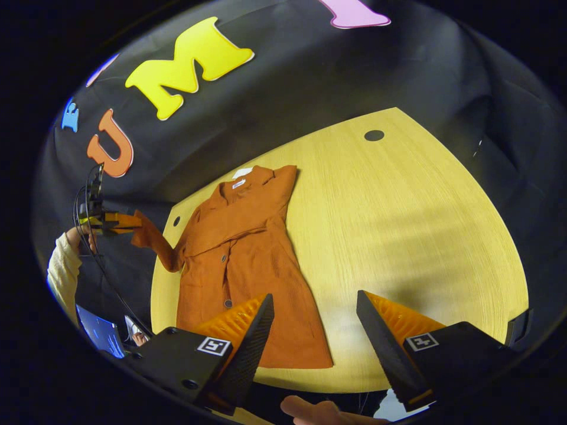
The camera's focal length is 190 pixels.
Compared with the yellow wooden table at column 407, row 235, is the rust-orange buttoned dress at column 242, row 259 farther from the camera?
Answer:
yes
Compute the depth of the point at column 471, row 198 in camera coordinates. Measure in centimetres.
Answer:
21.1
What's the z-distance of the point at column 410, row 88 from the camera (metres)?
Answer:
0.346
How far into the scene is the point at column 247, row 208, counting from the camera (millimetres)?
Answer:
499
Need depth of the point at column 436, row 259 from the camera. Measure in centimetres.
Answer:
20.9
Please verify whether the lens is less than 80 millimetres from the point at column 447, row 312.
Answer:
no
